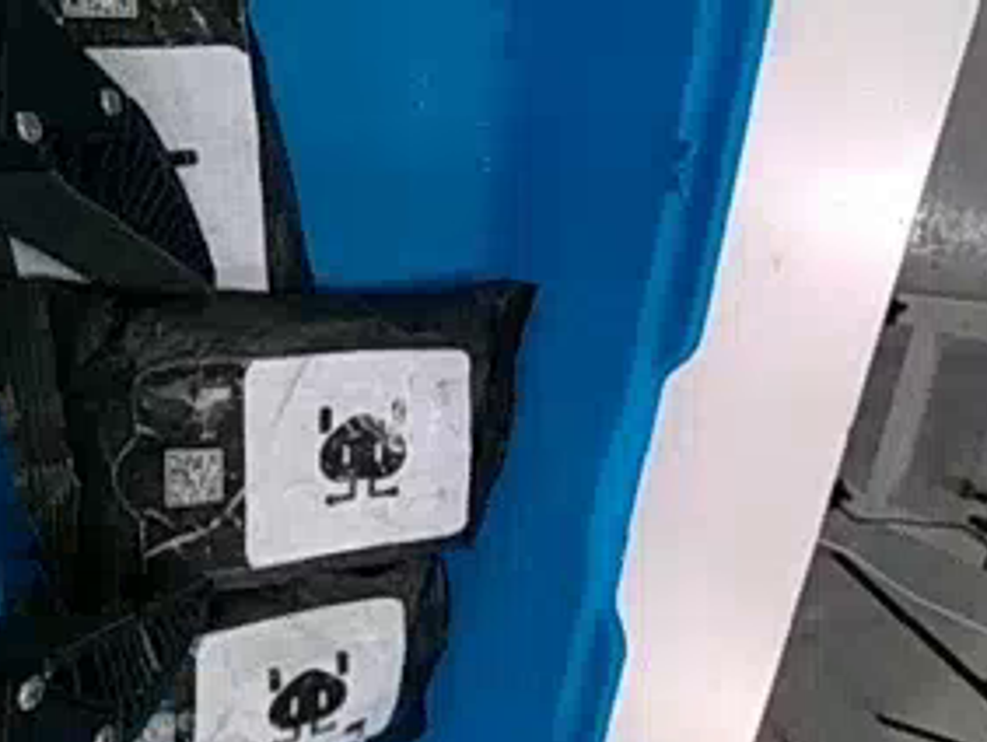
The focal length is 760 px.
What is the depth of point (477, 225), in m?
0.240
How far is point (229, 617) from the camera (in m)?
0.199
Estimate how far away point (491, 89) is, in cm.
22.7
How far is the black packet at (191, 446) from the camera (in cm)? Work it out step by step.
Actual size ≈ 12.9 cm
Edge pixels: (22, 446), (505, 446)
Size in pixels = 505 - 22 = 483 px
Depth = focal length * actual size / size in pixels = 760 * 12.9 / 483 = 20.3 cm
